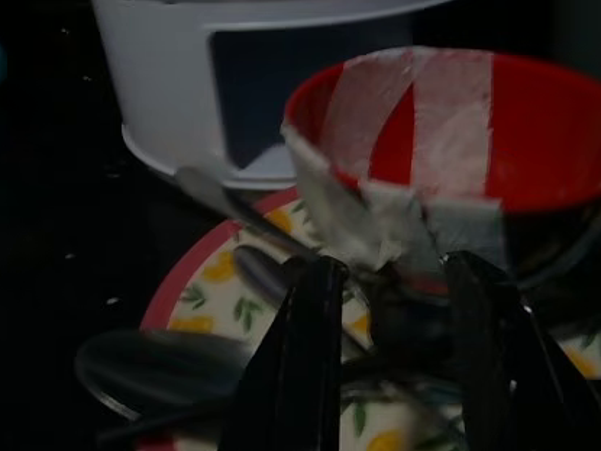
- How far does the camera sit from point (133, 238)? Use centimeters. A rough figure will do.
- 30 cm.
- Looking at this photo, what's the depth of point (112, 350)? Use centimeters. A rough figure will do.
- 19 cm.
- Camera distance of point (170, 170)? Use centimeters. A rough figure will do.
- 32 cm.
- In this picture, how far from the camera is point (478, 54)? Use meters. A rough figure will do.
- 0.24 m.
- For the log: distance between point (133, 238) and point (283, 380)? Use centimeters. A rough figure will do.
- 23 cm.
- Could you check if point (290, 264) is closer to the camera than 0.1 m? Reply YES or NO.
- NO.
